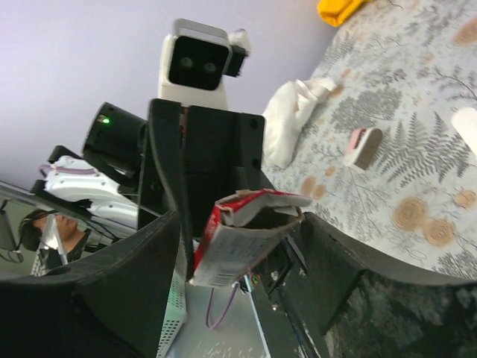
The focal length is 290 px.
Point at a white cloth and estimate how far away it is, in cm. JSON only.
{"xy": [294, 119], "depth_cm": 58.2}
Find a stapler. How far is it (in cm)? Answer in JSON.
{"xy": [364, 148], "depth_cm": 39.7}
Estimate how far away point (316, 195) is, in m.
0.49
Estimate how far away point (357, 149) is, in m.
0.40
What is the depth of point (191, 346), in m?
0.67
